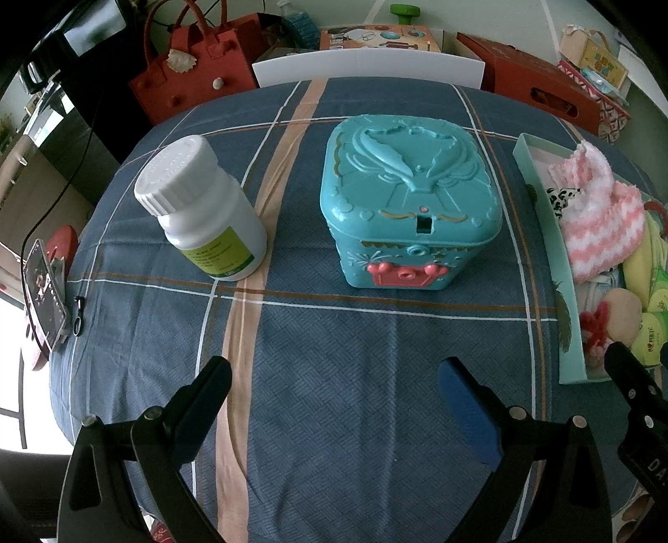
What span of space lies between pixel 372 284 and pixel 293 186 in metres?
0.116

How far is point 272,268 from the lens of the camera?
0.184 m

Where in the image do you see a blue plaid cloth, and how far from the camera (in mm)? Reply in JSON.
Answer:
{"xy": [334, 355], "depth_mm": 151}

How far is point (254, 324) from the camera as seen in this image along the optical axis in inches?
6.57

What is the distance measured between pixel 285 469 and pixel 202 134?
383mm

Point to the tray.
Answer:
(564,293)

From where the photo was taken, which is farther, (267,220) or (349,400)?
(267,220)

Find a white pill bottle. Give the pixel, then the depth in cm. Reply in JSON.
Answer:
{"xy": [205, 209], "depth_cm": 12.4}

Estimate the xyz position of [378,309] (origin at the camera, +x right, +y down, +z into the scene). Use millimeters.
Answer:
(28, 24, 160)

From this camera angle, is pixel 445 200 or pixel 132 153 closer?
pixel 445 200

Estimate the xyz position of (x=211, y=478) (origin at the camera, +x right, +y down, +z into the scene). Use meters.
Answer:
(-0.086, 0.143, 0.120)

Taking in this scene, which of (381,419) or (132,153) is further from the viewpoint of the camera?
(132,153)

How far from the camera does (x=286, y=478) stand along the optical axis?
11.9cm

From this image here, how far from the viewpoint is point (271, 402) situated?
0.468 feet

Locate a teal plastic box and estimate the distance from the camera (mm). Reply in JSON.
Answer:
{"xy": [407, 201], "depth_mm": 93}

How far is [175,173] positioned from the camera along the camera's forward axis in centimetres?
10.2

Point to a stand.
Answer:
(62, 303)

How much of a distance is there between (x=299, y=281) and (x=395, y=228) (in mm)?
98

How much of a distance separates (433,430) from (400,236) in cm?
11.4

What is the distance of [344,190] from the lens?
9.9 cm

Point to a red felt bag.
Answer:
(192, 62)

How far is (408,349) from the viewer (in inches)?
5.75

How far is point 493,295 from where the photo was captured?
152mm
